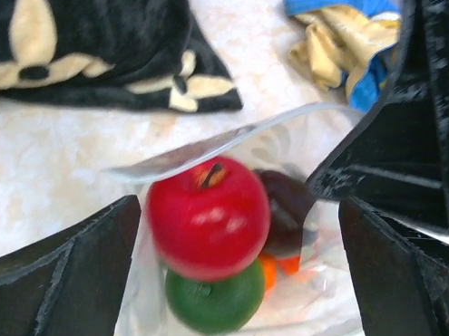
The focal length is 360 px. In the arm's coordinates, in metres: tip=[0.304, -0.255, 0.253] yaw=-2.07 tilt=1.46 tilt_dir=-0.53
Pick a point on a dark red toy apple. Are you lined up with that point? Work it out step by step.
Dark red toy apple: at (208, 213)
Spot straight below the gripper: (212, 253)
Error right in the picture ≈ -0.006 m
Error up in the picture ≈ 0.019 m
Picture right, in the arm's axes = (cos(yaw), sin(yaw)) = (cos(-2.07), sin(-2.07)) = (-0.479, -0.878)
Picture up, in the arm's axes = (-sin(yaw), cos(yaw)) = (0.878, -0.479)
Move = error right × picture right + error up × picture up = -0.006 × (-0.479, -0.878) + 0.019 × (0.878, -0.479) = (0.020, -0.004) m
Target = tip + move = (0.304, -0.255) + (0.020, -0.004) = (0.324, -0.259) m
Distance to move = √(0.020² + (-0.004)²) = 0.02040 m
Lined up (within 0.02 m)? 0.02040 ≥ 0.02, so no
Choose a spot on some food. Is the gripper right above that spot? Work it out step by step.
Food: at (216, 308)
Spot straight below the gripper: (212, 253)
Error right in the picture ≈ 0.015 m
Error up in the picture ≈ -0.018 m
Picture right, in the arm's axes = (cos(yaw), sin(yaw)) = (cos(-2.07), sin(-2.07)) = (-0.479, -0.878)
Picture up, in the arm's axes = (-sin(yaw), cos(yaw)) = (0.878, -0.479)
Move = error right × picture right + error up × picture up = 0.015 × (-0.479, -0.878) + (-0.018) × (0.878, -0.479) = (-0.023, -0.005) m
Target = tip + move = (0.304, -0.255) + (-0.023, -0.005) = (0.281, -0.260) m
Distance to move = √((-0.023)² + (-0.005)²) = 0.024 m
Lined up (within 0.02 m)? 0.024 ≥ 0.02, so no
